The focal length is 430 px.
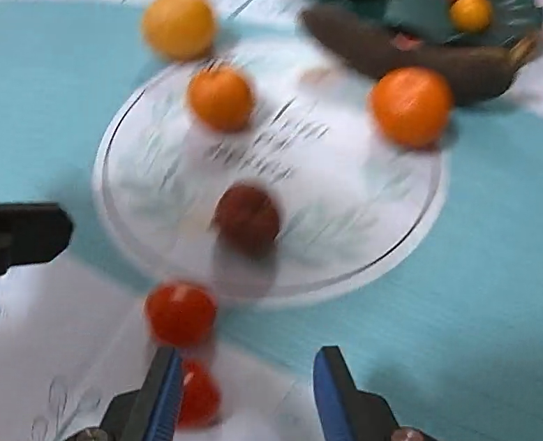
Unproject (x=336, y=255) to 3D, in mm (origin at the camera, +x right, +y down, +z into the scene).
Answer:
(30, 16, 197)

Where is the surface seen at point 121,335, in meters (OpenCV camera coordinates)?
(-0.067, 0.051, 0.178)

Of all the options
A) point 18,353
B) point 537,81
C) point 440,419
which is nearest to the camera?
point 440,419

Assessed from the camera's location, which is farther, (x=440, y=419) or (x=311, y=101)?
(x=311, y=101)

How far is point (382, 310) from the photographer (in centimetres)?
18.0

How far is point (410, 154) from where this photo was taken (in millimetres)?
230

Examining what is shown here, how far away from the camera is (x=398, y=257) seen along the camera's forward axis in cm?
19.5

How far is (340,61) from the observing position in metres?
0.279

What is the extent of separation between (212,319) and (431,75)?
0.189m

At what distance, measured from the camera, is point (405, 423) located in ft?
0.499

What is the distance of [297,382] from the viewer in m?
0.164

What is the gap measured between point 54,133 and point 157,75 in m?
0.082

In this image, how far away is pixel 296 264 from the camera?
0.195 meters

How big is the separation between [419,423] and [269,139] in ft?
0.545

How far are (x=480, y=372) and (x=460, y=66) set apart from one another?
0.172 meters

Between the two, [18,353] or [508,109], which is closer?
[18,353]

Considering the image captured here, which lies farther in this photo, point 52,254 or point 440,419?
point 440,419

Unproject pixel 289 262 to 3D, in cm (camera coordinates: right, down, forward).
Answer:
(0.8, 1.9, 19.5)

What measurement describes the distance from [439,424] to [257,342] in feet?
0.280

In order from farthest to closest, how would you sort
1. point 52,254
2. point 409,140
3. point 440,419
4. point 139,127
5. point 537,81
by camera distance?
1. point 537,81
2. point 139,127
3. point 409,140
4. point 440,419
5. point 52,254

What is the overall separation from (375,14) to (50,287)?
0.996ft

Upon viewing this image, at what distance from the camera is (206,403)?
0.147 m

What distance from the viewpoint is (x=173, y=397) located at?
0.099m
